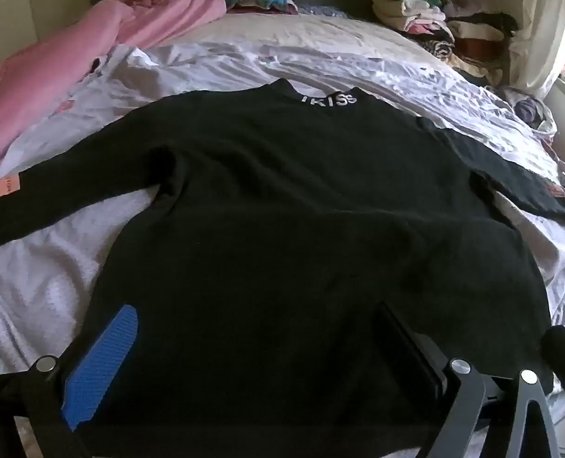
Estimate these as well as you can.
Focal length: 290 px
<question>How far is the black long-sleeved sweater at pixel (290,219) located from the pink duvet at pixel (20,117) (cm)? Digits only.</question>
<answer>50.2</answer>
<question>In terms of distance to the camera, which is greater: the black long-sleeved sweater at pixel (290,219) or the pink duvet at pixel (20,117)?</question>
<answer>pink duvet</answer>
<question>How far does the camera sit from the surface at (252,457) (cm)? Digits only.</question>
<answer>12.6</answer>
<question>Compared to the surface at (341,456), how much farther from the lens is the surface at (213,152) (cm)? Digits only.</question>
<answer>15.2</answer>
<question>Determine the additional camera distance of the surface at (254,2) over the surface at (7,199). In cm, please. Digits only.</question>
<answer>100.2</answer>
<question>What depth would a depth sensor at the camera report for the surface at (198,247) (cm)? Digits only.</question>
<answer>20.5</answer>
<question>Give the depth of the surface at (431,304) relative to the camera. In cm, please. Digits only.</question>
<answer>19.5</answer>
